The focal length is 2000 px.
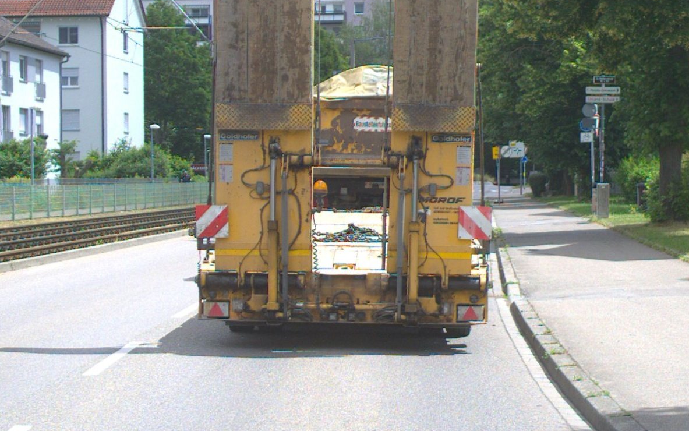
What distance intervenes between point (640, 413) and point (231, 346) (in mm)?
5849

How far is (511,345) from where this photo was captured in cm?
1773

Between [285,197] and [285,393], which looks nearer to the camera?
[285,393]

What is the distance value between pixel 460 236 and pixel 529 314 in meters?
4.99

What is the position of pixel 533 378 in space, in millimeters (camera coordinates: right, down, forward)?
(1437, 1226, 15154)

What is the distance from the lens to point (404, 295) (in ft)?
55.5

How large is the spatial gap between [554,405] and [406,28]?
173 inches

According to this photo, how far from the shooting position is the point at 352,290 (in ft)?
55.9

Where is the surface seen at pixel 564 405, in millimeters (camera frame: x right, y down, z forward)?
(1473, 1264, 13350)

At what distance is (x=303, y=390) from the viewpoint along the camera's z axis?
14.0 metres

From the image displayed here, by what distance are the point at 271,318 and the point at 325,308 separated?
49 cm

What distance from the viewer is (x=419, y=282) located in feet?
54.7

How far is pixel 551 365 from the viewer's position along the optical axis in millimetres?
16273

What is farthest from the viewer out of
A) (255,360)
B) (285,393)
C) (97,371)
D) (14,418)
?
(255,360)

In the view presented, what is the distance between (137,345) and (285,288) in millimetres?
1450

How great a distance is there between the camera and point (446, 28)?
1667cm

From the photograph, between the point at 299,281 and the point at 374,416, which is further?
the point at 299,281

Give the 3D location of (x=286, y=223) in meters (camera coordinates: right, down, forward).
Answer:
(-0.49, 0.06, 16.68)

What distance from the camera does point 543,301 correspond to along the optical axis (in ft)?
71.7

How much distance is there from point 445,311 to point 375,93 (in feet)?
37.1

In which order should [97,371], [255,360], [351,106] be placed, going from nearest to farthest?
[97,371]
[255,360]
[351,106]

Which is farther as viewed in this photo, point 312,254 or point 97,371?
point 312,254

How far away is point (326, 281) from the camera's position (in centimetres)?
1701
